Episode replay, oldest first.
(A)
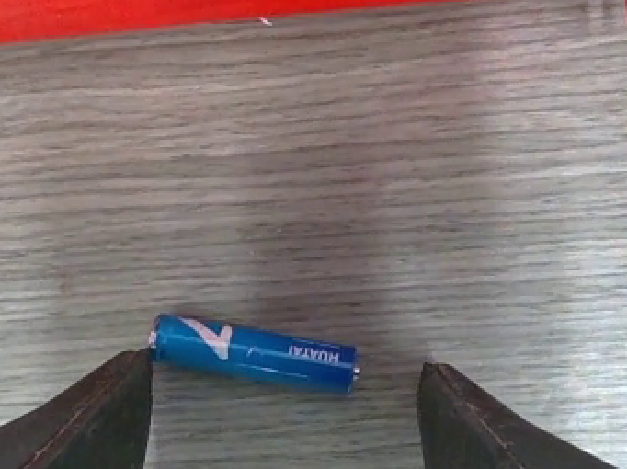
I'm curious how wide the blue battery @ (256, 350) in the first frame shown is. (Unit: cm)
About 1.1 cm, judging by the image.
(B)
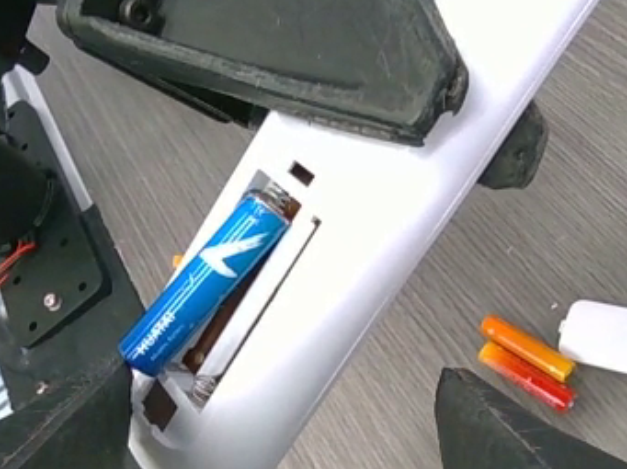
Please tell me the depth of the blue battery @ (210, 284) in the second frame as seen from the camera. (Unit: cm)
The blue battery @ (210, 284) in the second frame sits about 13.8 cm away.
